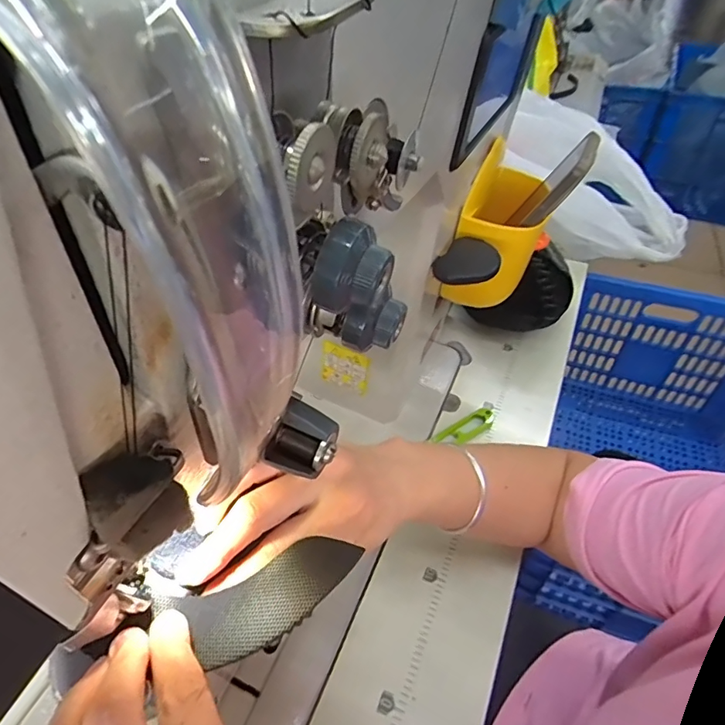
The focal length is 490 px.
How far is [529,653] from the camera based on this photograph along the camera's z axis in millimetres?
573

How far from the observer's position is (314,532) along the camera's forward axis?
22.9 centimetres

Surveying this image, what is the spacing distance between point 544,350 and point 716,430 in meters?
0.69

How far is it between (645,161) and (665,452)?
5.040 feet

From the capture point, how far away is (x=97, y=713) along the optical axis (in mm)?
163

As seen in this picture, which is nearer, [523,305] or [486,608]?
[486,608]

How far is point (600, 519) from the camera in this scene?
33.6cm

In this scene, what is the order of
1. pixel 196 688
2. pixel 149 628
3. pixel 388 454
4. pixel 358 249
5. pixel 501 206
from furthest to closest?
pixel 501 206
pixel 388 454
pixel 149 628
pixel 196 688
pixel 358 249

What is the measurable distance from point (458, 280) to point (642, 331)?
792 millimetres

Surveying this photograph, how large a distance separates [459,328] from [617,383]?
0.66 metres

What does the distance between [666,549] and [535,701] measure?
1.011 feet

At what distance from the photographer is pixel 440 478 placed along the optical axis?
1.030 feet

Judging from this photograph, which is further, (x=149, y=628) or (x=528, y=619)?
(x=528, y=619)

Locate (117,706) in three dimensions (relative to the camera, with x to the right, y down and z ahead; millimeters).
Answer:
(-82, 115, 166)

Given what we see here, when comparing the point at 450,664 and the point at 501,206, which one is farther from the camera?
the point at 501,206

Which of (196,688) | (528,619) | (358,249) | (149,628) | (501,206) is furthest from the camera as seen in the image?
(528,619)

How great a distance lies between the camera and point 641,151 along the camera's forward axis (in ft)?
6.73

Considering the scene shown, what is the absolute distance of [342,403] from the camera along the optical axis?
1.722 feet

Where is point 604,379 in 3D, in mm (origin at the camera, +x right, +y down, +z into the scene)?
(543, 37, 1113)

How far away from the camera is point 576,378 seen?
45.22 inches

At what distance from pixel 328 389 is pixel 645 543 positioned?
313mm

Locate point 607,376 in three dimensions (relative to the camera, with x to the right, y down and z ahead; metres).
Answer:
(0.545, 0.032, 1.102)

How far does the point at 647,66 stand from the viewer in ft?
5.41
